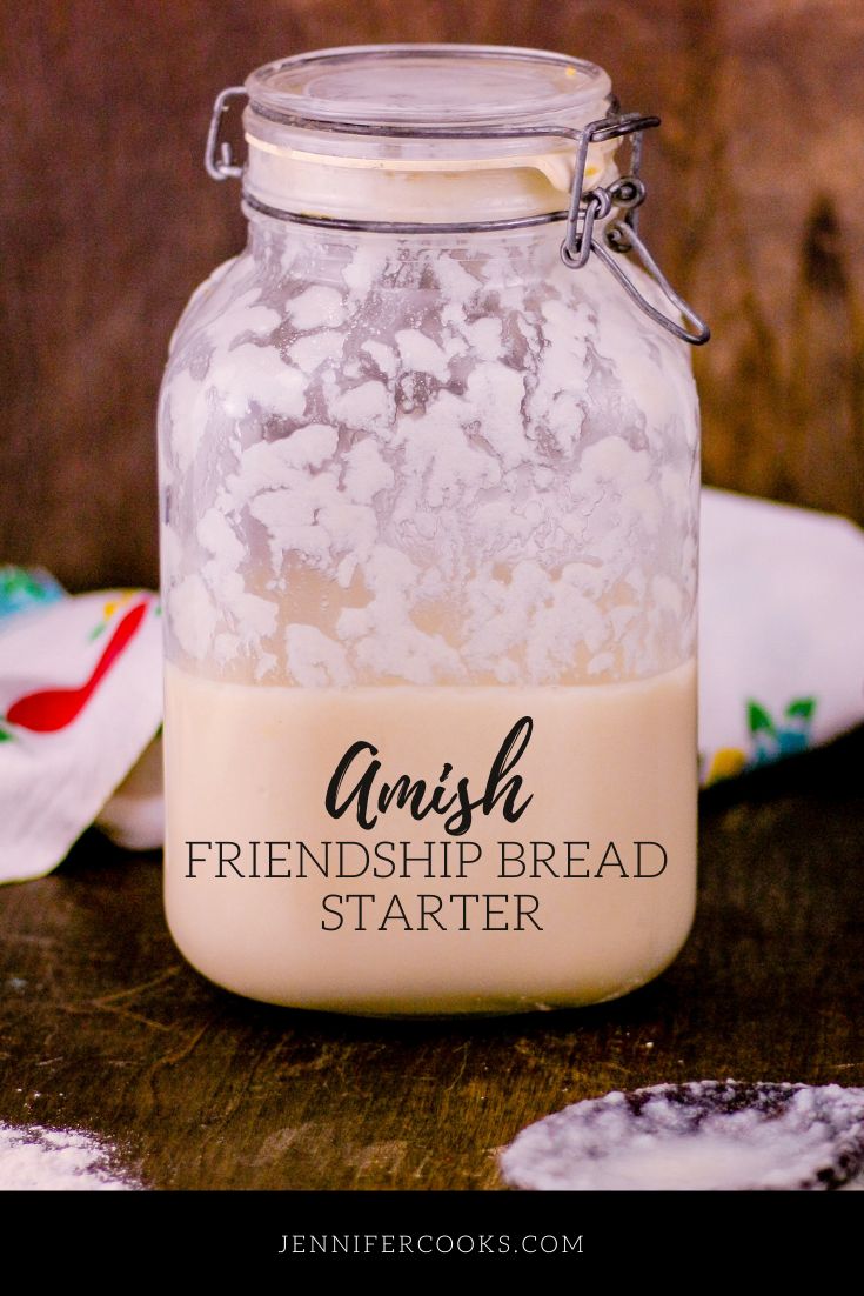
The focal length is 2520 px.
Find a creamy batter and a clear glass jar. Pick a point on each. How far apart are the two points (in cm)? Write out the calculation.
Creamy batter: pixel (444, 863), depth: about 65.6 cm
Clear glass jar: pixel (424, 559), depth: about 64.0 cm
Gap across the image: about 7.9 cm
Depth gap = 65.6 - 64.0 = 1.6 cm
Distance = sqrt(gap across the image^2 + depth gap^2) = sqrt(7.9^2 + 1.6^2) = 8.1 cm
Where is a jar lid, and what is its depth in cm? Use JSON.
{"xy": [407, 122], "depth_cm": 62.4}
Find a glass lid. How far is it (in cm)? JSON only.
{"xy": [430, 86], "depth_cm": 66.3}
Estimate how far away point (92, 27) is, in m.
0.862
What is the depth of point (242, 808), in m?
0.662
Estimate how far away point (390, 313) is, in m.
0.640
